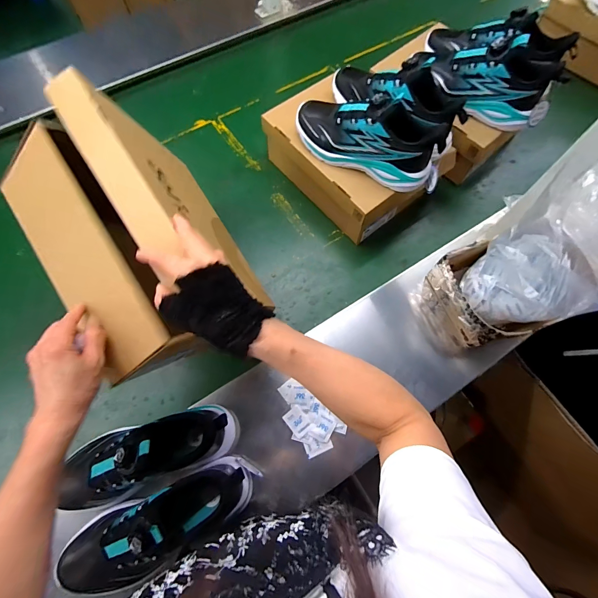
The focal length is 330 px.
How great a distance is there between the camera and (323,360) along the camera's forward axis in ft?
1.037

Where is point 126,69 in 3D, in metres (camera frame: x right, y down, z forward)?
(-0.485, -0.646, 0.942)

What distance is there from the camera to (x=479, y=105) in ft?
2.185

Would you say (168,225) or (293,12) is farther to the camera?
(293,12)

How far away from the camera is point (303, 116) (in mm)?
634

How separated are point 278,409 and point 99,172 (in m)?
0.428

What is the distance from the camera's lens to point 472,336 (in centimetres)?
57.6

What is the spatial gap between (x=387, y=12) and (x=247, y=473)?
127.7 cm

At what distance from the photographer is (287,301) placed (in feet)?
2.202

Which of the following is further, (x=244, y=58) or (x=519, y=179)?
(x=244, y=58)

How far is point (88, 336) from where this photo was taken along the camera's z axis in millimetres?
374

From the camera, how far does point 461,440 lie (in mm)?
849

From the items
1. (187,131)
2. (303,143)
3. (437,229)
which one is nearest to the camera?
(303,143)

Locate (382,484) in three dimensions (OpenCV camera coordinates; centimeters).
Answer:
(7.0, 15.5, 27.4)

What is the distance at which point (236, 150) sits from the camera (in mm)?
805

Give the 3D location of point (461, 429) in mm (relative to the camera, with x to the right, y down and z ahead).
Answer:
(433, 349, 870)

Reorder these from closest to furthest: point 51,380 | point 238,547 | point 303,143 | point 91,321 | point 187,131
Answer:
1. point 238,547
2. point 51,380
3. point 91,321
4. point 303,143
5. point 187,131

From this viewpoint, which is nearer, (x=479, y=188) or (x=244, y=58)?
(x=479, y=188)

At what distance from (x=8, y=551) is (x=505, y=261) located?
0.738 m

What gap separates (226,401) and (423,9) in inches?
49.04

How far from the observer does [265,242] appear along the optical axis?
71.0 cm

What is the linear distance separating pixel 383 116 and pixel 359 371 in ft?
1.387

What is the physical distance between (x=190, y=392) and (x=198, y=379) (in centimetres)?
2.7
